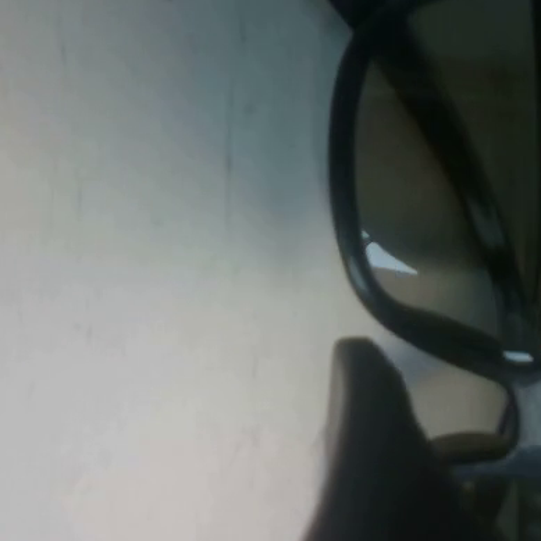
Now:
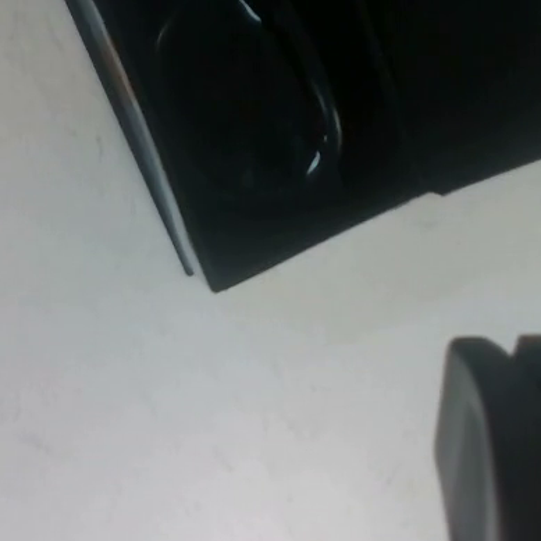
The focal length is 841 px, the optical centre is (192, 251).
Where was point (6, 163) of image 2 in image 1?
out of view
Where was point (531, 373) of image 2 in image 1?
on the gripper
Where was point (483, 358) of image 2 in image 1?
on the gripper
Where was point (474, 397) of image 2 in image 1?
on the gripper
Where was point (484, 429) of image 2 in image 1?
on the gripper
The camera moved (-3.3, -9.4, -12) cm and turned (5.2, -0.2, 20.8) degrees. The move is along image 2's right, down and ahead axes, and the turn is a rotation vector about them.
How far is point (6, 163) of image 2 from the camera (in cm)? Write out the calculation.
In image 1: out of view, so can't triangulate
Estimated depth ≈ 22.8 cm
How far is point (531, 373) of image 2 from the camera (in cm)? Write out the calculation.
In image 1: it moves with the camera, so can't triangulate
Estimated depth ≈ 9.9 cm
